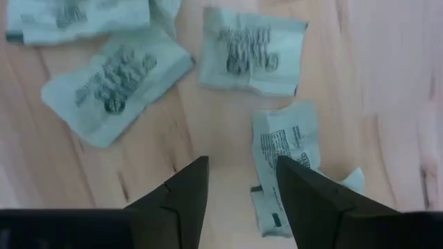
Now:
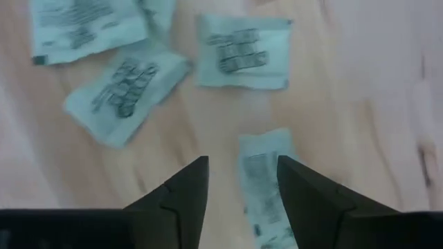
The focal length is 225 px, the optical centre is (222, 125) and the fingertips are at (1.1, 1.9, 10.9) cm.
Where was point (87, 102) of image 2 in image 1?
[70, 93]
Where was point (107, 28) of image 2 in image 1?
[103, 8]
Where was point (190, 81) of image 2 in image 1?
[192, 80]
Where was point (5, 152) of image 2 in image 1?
out of view
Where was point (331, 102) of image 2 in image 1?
[340, 114]
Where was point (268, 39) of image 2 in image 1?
[282, 41]
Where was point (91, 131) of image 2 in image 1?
[71, 127]
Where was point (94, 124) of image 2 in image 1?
[75, 119]
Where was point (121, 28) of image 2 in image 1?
[120, 10]
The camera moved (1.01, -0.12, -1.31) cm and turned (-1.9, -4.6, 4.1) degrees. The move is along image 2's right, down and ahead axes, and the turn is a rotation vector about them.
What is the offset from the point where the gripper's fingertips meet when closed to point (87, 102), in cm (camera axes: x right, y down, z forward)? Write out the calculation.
Same point in image 1: (70, 93)
Lens distortion: small
With the camera's turn undone = (70, 93) rotated by (1.9, 4.6, -4.1) degrees = (92, 97)
Shift in x = 92 - 87 = 5 px, too small to triangulate
Depth ≈ 11.6 cm
Right of the camera = (x - centre x) * depth / focal length = (87 - 222) * 11.6 / 225 = -7.0 cm
Down from the camera = (y - centre y) * depth / focal length = (102 - 125) * 11.6 / 225 = -1.2 cm
Offset = (right, down, depth) - fingertips = (-7.0, -1.2, 11.6) - (1.1, 1.9, 10.9) = (-8.1, -3.1, 0.7) cm
Between the fingers? no
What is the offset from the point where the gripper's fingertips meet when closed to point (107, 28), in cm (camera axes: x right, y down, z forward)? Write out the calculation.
Same point in image 1: (103, 8)
Lens distortion: small
With the camera's turn undone = (103, 8) rotated by (1.9, 4.6, -4.1) degrees = (115, 11)
Shift in y = 11 - 28 = -17 px
Pixels from centre = 11 - 125 = -114 px
Depth = (focal length * move down - pixels from centre * move ahead) / shift = (225 * (-0.12) - (-114) * (-1.31)) / (-17) = (-27 - 149.34) / (-17) = -176.34 / (-17) = 10.4 cm
Right of the camera = (x - centre x) * depth / focal length = (107 - 222) * 10.4 / 225 = -5.3 cm
Down from the camera = (y - centre y) * depth / focal length = (28 - 125) * 10.4 / 225 = -4.5 cm
Offset = (right, down, depth) - fingertips = (-5.3, -4.5, 10.4) - (1.1, 1.9, 10.9) = (-6.4, -6.4, -0.5) cm
Between the fingers? no
